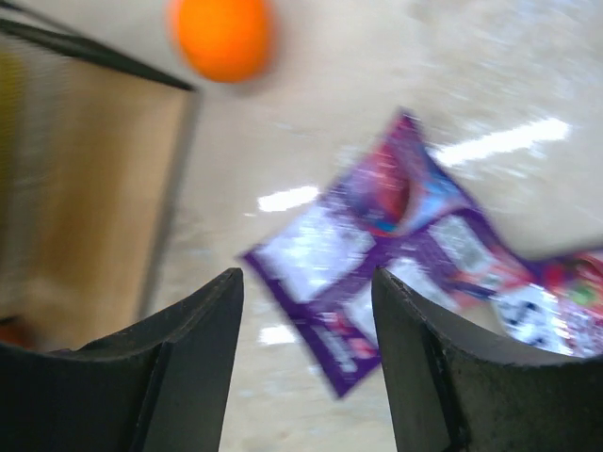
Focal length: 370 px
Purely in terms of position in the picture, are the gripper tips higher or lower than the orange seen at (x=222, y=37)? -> The gripper tips are lower in the picture.
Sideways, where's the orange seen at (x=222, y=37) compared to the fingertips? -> The side-to-side move that centers the gripper on the orange seen at (x=222, y=37) is 55 millimetres left.
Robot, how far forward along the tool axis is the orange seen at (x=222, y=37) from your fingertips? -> The gripper's remaining advance to be level with the orange seen at (x=222, y=37) is 171 millimetres.
